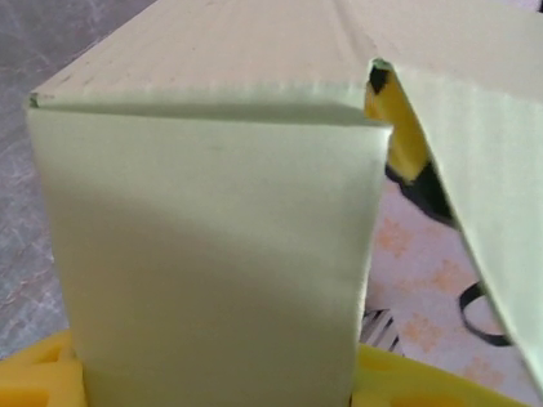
> distance camera the point at 390,255
Use mm. Roughly is fine.
742
> Tell me how far it is between the point at 390,255 and the point at 188,142. Use mm. Roughly is fine.
715
> How far into the scene is the point at 188,142, counting from the camera? Use mm. Roughly is fine.
53
> Which object, the point at 26,3 or the point at 90,268, has more distance to the camera?
point at 26,3
> Find the depth of the point at 410,250. Use mm. Roughly is fine.
726
> In terms of distance from the camera, by what margin does the point at 529,0 exceed the point at 203,107? Use mm. Roughly is fine.
540
> Measure the straight-line distance from the point at 410,250 to the point at 529,0. Use mm. Roughly is fine.
337
